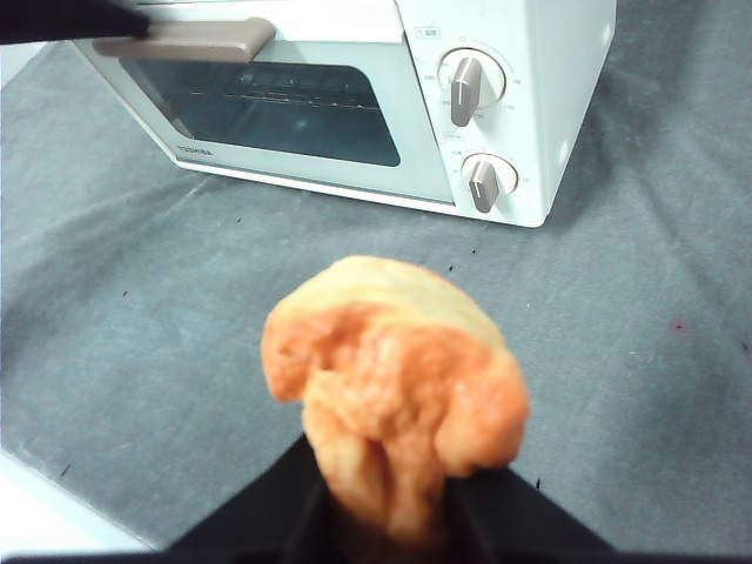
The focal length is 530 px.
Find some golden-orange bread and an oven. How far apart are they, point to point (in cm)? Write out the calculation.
Golden-orange bread: at (394, 389), depth ≈ 7.7 cm
Oven: at (354, 106), depth ≈ 34.5 cm
Difference across the image ≈ 13.1 cm
Depth difference = 34.5 − 7.7 = 26.8 cm
Total distance = √(difference across the image² + depth difference²) = √(13.1² + 26.8²) = 29.8 cm
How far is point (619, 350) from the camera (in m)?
0.33
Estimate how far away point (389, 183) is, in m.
0.40
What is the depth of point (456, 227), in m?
0.42
